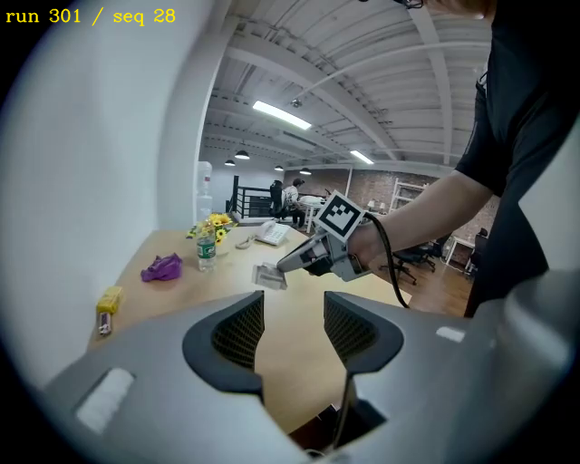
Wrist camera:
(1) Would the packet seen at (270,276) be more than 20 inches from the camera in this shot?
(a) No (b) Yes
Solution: (a)
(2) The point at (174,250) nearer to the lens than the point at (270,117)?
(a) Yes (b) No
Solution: (a)
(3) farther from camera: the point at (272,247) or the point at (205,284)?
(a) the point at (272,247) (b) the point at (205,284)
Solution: (a)
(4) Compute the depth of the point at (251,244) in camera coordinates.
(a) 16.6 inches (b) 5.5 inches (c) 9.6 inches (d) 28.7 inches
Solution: (d)
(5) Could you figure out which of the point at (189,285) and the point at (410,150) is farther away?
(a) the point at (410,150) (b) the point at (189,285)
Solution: (a)
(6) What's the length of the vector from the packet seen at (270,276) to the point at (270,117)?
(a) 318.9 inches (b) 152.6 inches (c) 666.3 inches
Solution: (b)
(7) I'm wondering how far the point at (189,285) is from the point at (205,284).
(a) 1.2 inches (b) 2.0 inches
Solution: (b)
